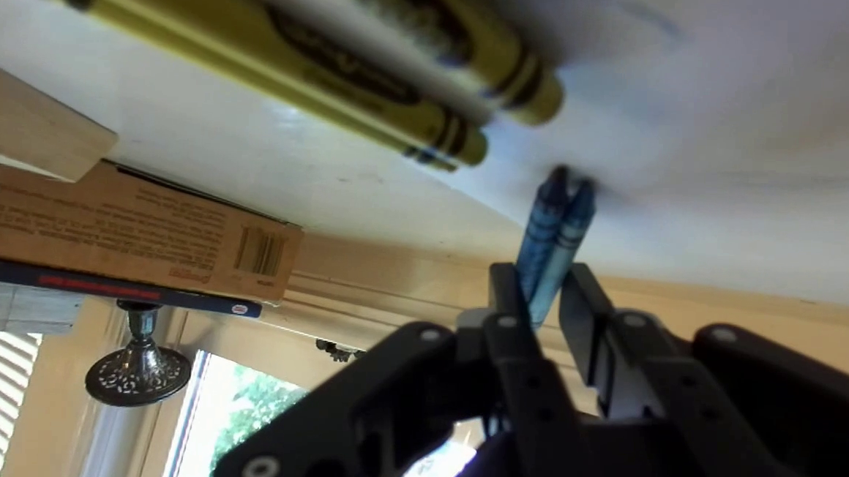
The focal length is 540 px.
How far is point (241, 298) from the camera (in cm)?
32.8
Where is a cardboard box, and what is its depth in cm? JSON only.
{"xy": [158, 225], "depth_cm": 27.5}
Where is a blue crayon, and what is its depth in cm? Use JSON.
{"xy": [561, 254], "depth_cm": 14.5}
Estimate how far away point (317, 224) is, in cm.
32.1
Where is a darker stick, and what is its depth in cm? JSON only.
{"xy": [538, 233], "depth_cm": 13.9}
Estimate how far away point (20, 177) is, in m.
0.223
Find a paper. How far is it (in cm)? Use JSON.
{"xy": [743, 134], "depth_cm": 8.5}
